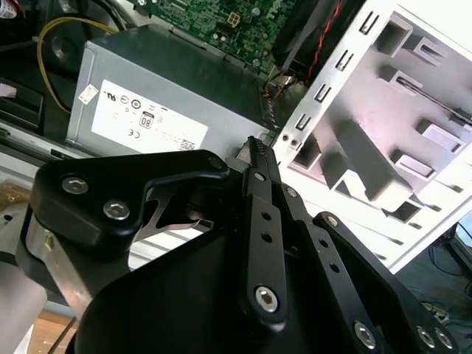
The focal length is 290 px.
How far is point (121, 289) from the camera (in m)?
0.061
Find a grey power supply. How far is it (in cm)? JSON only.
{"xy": [155, 94], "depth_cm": 20.0}
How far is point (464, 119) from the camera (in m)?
0.334
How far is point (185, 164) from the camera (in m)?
0.107
